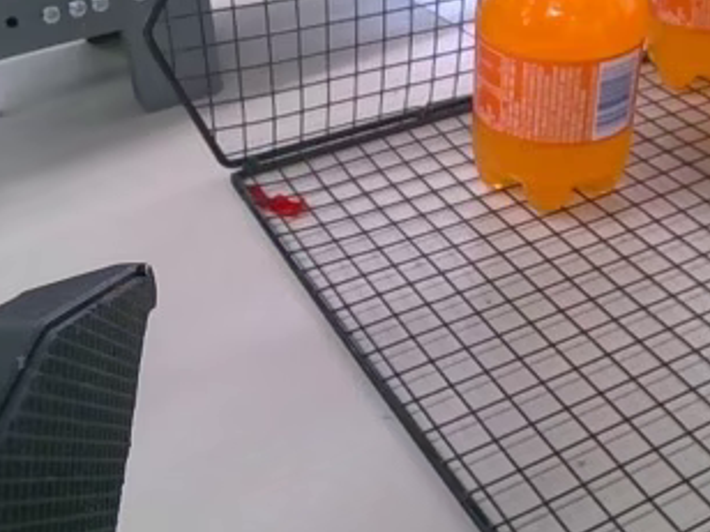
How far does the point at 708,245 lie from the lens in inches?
12.86

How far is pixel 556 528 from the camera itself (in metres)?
0.238

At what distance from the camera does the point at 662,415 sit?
265 mm

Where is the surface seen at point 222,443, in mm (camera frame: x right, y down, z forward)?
(-38, 52, 269)

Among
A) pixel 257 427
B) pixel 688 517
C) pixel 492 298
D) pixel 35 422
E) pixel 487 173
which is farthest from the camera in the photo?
pixel 487 173

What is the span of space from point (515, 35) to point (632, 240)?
88 millimetres

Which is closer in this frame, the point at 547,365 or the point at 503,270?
the point at 547,365

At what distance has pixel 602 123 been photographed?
1.060ft

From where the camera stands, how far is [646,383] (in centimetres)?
27.6

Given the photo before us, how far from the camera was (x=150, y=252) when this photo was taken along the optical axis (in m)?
0.348

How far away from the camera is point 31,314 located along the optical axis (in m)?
0.079

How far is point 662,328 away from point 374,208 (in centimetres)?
12.2

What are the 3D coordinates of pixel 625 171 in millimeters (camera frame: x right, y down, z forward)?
(112, -39, 370)

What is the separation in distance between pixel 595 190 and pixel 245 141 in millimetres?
145

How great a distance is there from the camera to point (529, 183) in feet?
1.123

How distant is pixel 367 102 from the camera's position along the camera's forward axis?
0.430m

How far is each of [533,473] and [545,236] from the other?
0.372ft

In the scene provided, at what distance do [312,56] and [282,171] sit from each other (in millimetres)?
108

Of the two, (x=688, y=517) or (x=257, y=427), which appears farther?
(x=257, y=427)

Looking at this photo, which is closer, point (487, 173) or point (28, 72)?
point (487, 173)

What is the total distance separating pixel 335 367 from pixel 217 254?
0.078 meters

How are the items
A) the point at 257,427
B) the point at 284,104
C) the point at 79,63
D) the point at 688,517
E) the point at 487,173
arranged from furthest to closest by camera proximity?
1. the point at 79,63
2. the point at 284,104
3. the point at 487,173
4. the point at 257,427
5. the point at 688,517

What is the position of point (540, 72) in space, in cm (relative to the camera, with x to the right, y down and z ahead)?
(6.4, -6.7, 31.0)
